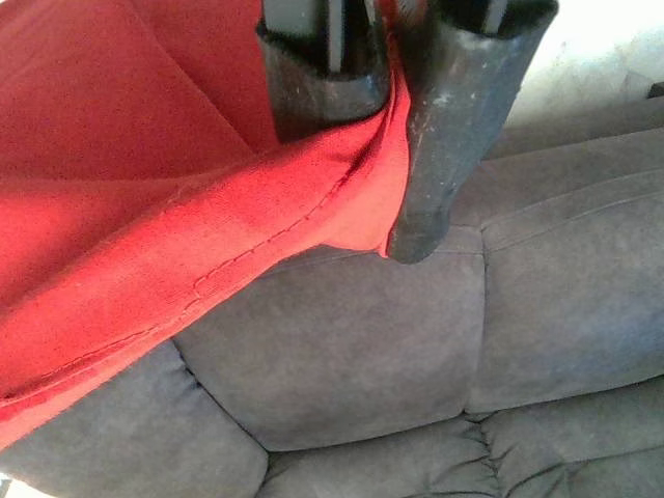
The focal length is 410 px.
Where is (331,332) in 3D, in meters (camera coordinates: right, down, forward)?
(-0.005, 0.118, 0.606)

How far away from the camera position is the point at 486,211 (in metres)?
0.598

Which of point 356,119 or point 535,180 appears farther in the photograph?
point 535,180

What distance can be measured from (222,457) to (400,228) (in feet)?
2.580

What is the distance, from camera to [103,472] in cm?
57.8

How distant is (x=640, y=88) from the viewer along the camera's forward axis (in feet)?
2.954

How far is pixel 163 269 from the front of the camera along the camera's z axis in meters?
0.060

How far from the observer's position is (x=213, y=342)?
0.598 meters

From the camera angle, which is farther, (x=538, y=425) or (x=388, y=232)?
(x=538, y=425)

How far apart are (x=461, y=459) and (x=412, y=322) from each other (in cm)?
46.1

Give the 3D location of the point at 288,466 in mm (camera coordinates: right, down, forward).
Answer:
(-100, 469, 892)

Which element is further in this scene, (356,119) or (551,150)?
(551,150)

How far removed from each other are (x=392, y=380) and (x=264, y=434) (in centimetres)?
29.9

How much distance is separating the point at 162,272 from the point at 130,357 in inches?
0.70

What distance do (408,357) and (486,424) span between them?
15.89 inches

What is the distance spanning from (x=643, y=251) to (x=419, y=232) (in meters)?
0.671

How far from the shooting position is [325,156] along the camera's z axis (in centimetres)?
5.7

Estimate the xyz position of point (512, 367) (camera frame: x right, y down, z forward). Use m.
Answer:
(0.323, 0.211, 0.743)

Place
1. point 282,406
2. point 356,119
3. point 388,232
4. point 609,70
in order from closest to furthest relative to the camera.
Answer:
point 356,119 → point 388,232 → point 282,406 → point 609,70

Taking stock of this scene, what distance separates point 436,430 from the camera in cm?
90.4

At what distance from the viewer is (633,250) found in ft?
1.933

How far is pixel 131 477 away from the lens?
612 millimetres

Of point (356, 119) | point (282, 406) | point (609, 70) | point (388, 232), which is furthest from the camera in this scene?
point (609, 70)
